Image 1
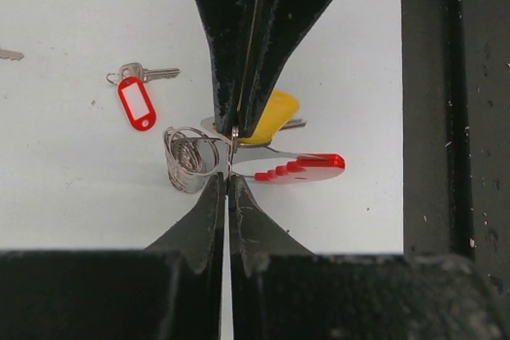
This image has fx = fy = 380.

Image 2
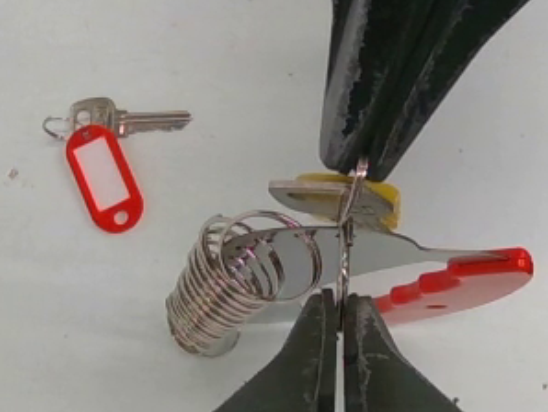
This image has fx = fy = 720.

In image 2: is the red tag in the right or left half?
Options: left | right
left

